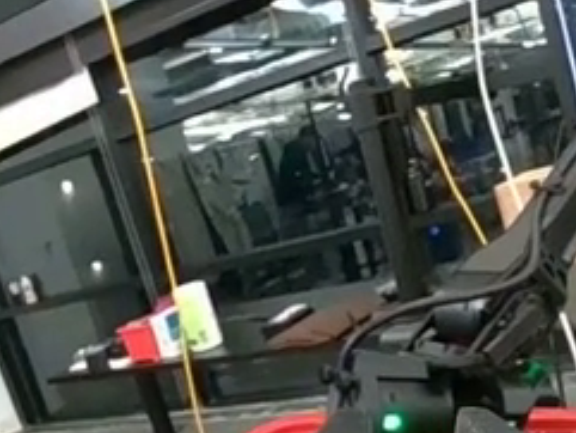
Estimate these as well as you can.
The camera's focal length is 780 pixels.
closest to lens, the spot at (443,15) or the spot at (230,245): The spot at (443,15)
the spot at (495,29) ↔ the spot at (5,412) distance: 3.92 m
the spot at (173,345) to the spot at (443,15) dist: 1.93 m
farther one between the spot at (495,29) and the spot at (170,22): The spot at (170,22)
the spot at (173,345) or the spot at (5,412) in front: The spot at (173,345)
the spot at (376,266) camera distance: 3.91 m
